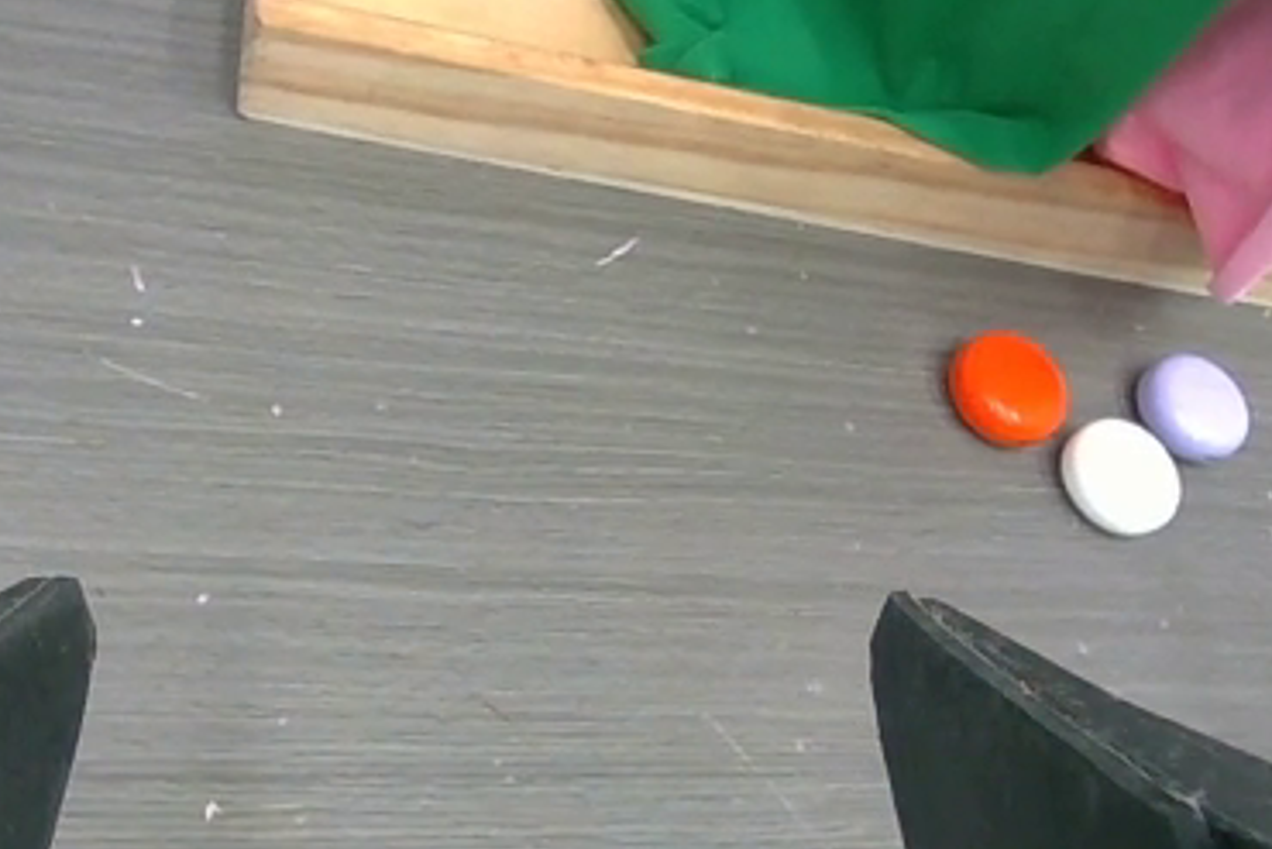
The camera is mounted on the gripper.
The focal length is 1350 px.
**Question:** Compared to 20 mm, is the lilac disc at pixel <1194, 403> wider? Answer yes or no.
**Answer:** yes

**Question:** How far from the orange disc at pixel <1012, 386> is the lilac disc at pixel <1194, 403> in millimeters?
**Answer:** 92 mm

